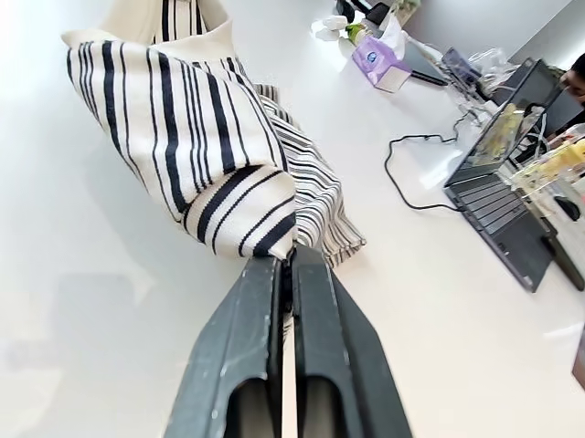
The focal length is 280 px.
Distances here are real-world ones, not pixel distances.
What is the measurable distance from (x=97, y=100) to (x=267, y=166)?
7.7cm

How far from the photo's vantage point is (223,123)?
11.7 cm

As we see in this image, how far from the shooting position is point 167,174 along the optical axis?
0.358 feet

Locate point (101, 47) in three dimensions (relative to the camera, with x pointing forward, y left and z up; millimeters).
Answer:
(115, 79, 78)

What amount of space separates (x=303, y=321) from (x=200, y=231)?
0.057 m

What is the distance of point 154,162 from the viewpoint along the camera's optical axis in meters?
0.112

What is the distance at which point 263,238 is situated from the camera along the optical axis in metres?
0.092

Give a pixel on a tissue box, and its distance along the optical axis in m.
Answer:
[383,64], 0.630 m

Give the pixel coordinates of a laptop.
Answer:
(498, 195)

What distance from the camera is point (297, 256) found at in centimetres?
8.6

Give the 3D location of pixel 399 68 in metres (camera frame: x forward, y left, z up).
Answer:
(0.641, -0.252, 0.384)

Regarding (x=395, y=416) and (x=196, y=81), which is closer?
(x=395, y=416)

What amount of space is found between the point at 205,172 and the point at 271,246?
1.69 inches

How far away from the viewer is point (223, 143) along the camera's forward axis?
0.113 meters

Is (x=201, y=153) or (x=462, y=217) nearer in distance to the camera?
(x=201, y=153)

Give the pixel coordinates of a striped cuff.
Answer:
(229, 202)

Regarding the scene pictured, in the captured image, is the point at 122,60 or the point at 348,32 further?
the point at 348,32

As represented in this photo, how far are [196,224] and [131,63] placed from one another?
0.075m

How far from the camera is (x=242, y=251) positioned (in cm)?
9.3

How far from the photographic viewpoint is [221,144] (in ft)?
0.369
